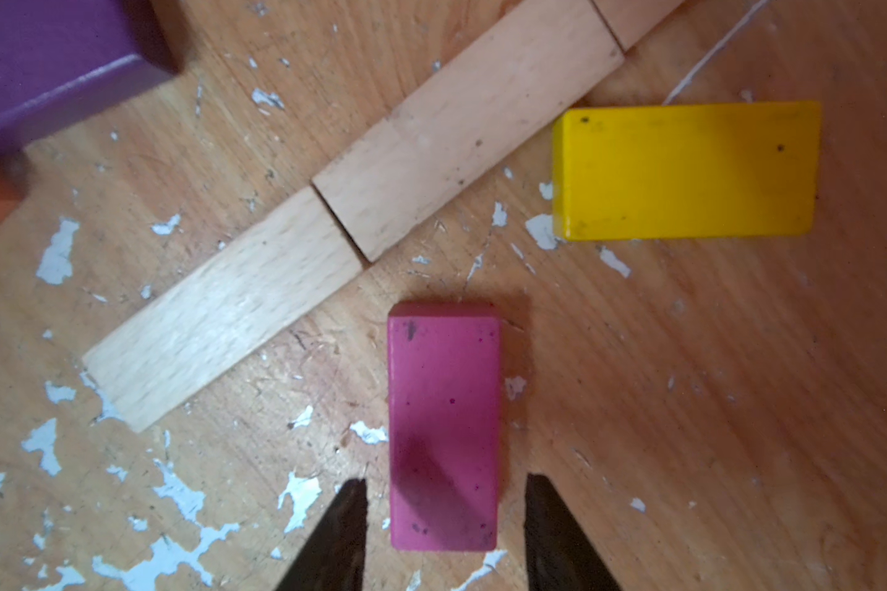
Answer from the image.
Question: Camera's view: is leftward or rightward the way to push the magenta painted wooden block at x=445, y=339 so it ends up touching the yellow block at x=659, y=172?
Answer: rightward

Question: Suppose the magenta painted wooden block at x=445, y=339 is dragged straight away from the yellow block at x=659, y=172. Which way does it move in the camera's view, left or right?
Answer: left

